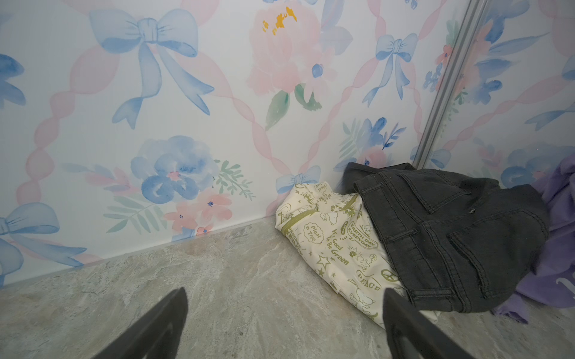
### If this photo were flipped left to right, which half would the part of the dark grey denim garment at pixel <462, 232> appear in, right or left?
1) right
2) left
2) left

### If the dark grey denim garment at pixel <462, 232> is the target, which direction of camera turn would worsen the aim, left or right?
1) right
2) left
2) left

